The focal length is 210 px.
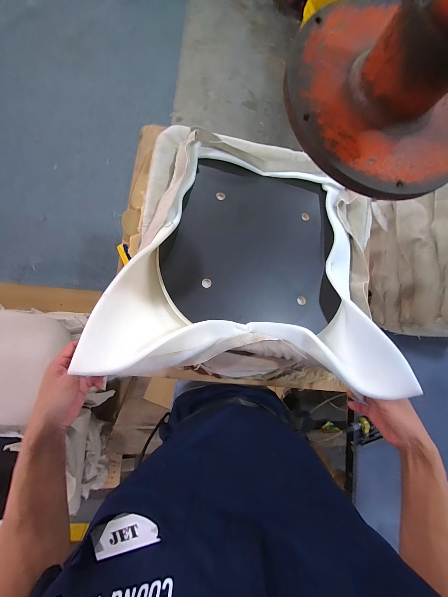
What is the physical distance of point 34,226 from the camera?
1.47 meters

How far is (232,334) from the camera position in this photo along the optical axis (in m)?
0.43

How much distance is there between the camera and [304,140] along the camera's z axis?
0.14 meters

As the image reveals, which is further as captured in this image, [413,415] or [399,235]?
[399,235]

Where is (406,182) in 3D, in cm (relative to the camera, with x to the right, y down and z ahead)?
(12.2, -7.7, 14.3)

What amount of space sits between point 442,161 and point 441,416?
1575 mm

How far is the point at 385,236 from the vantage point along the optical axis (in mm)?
805

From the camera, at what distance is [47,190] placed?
151.3cm

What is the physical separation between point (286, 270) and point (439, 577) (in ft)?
1.64

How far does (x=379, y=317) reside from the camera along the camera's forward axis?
2.779 ft

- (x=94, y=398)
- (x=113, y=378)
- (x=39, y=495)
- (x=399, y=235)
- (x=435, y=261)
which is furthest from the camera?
(x=113, y=378)

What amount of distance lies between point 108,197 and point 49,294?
2.611 ft

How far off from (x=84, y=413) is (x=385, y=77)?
1.39 metres

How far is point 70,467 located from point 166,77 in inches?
101.98

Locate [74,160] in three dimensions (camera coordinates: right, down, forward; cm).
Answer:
(-110.8, -101.8, 159.2)

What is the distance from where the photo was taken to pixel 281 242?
1.715 feet

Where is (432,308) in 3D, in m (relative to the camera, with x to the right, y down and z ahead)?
(0.624, 0.031, 0.637)

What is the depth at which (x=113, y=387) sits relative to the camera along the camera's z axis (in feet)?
4.30

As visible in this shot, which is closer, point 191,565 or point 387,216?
point 191,565

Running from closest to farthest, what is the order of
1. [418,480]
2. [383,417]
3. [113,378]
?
[418,480]
[383,417]
[113,378]

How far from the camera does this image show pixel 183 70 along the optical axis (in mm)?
1662

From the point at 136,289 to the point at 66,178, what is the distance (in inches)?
67.13

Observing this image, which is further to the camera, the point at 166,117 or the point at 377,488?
the point at 166,117
